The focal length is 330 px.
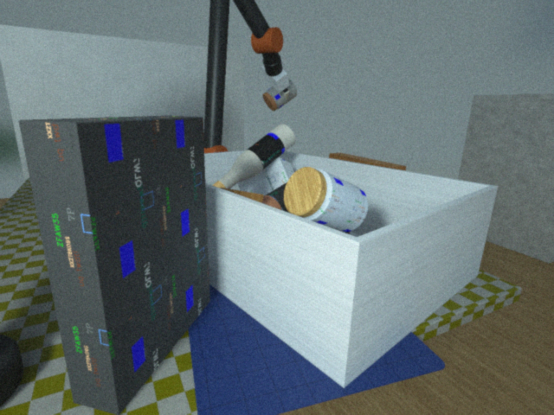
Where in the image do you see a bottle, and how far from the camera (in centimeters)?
(259,156), 73.9 centimeters

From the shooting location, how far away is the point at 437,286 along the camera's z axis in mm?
480

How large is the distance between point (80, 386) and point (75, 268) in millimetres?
130

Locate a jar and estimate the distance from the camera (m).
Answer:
[325,199], 0.419 m

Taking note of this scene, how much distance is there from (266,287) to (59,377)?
9.83 inches

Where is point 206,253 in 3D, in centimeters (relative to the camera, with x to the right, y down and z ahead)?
(-10.2, 6.7, 47.7)

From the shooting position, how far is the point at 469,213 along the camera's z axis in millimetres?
498

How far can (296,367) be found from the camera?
384 mm

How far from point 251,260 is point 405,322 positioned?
218 mm

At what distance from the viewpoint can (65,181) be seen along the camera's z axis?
25.5 cm

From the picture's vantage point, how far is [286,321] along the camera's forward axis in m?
0.414

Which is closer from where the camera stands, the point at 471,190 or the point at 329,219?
the point at 329,219

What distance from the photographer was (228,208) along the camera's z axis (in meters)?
0.472

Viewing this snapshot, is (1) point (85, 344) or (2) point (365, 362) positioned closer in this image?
(1) point (85, 344)

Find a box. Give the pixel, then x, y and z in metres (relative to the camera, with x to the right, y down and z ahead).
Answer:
(120,243), at (-0.140, 0.032, 0.297)

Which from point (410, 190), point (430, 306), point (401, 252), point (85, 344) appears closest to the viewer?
point (85, 344)

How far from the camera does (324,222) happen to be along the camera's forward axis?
446 millimetres

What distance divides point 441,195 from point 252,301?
0.413 m

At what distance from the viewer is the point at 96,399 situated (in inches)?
12.58

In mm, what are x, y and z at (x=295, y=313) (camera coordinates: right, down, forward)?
(22, 128, 397)
